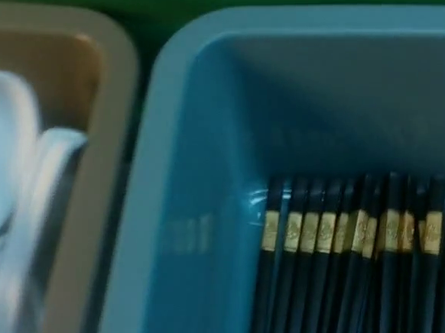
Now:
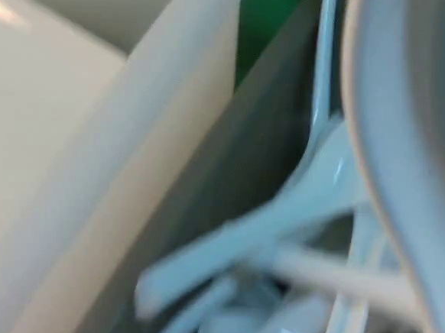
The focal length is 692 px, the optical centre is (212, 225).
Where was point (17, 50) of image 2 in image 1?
out of view
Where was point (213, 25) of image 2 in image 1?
out of view
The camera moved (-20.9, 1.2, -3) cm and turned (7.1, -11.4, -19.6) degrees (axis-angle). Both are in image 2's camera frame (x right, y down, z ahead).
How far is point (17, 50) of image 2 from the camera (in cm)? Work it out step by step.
Same point in image 1: out of view, so can't triangulate
Depth ≈ 42.4 cm
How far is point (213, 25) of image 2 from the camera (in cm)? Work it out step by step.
Same point in image 1: out of view, so can't triangulate
Depth ≈ 30.8 cm
